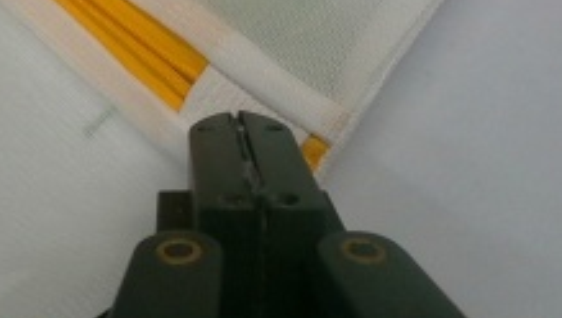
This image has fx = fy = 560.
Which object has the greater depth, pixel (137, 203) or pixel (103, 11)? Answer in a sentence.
I think pixel (103, 11).

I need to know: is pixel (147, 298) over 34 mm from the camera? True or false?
True

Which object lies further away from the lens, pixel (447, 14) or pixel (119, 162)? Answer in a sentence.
That would be pixel (447, 14).

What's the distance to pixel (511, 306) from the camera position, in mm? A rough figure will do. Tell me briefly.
Roughly 108 mm.

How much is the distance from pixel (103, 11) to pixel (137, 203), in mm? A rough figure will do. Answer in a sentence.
I'd say 50 mm.

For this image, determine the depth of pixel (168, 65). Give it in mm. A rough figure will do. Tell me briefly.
Roughly 100 mm.

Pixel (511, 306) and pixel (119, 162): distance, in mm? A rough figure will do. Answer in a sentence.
It's about 74 mm.

